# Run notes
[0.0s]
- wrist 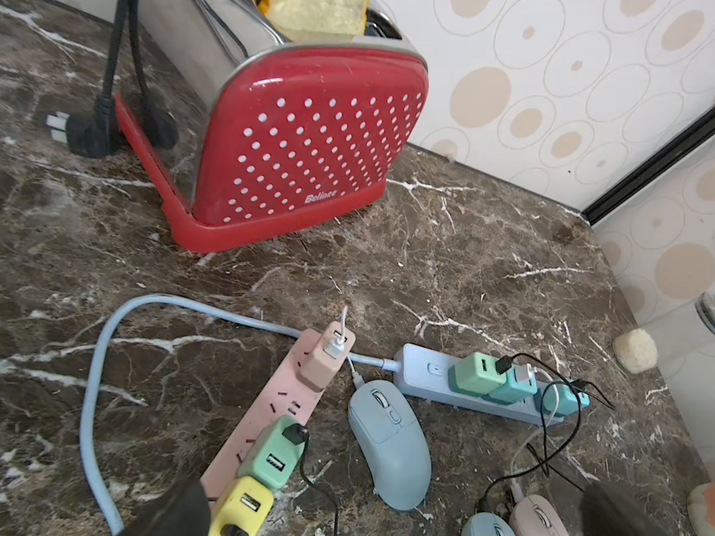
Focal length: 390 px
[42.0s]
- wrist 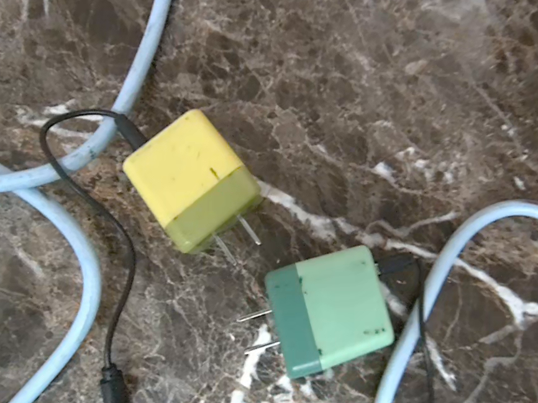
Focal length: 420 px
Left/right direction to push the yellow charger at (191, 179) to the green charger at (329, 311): right.
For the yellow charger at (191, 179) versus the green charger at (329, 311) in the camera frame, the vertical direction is up.
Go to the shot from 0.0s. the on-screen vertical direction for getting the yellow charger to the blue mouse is up
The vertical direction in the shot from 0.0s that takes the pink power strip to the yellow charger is down.
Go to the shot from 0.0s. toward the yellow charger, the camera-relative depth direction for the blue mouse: closer
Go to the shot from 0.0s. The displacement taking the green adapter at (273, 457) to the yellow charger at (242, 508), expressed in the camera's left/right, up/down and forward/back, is 1 cm left, 2 cm down and 2 cm back.
